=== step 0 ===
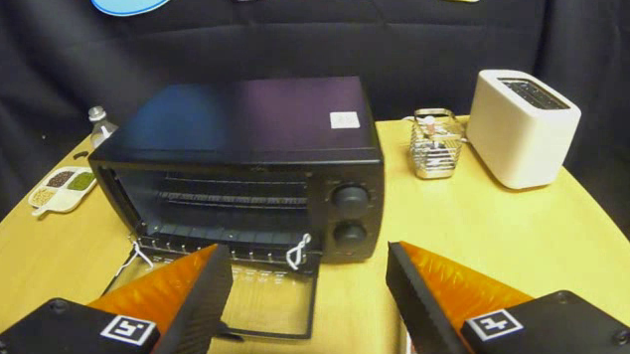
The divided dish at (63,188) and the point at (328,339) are 58.7 cm apart.
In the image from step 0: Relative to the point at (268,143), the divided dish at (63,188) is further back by 19.9 cm.
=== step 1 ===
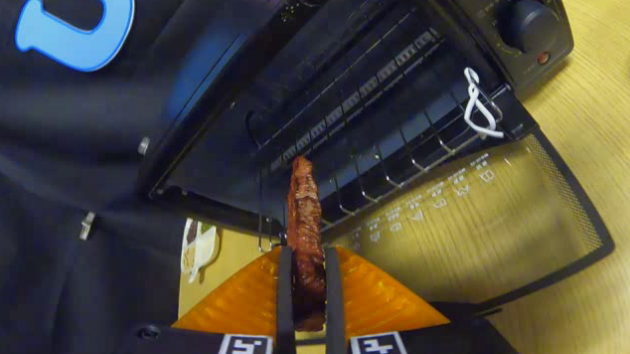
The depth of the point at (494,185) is 21.0 cm.
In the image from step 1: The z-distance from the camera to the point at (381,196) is 25.1 cm.
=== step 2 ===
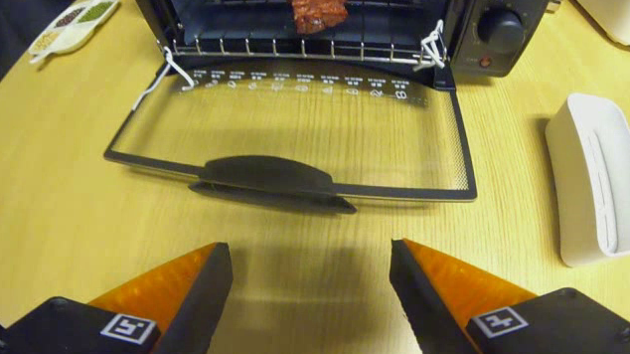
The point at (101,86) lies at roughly 30.1 cm from the camera.
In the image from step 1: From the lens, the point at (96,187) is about 85.8 cm away.
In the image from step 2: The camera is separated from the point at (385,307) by 18.9 cm.
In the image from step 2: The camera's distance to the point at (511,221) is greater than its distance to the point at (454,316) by 11.7 cm.
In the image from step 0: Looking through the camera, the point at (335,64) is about 78.1 cm away.
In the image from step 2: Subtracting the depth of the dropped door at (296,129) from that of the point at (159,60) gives 6.0 cm.
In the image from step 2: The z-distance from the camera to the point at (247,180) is 19.1 cm.
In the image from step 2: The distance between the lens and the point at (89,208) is 23.4 cm.
